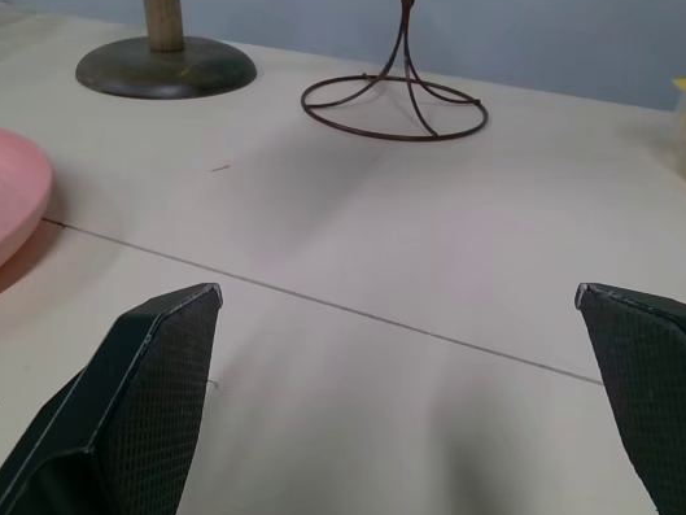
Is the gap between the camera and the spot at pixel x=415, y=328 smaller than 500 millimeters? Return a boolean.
True

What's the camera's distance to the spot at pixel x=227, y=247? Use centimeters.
About 26.2 centimeters.

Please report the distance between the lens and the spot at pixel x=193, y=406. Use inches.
About 3.3 inches.

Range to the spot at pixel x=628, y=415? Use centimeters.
About 8.7 centimeters.

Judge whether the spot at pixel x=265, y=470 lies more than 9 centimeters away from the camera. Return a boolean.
True

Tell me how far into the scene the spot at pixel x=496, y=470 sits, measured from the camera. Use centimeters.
About 16.6 centimeters.

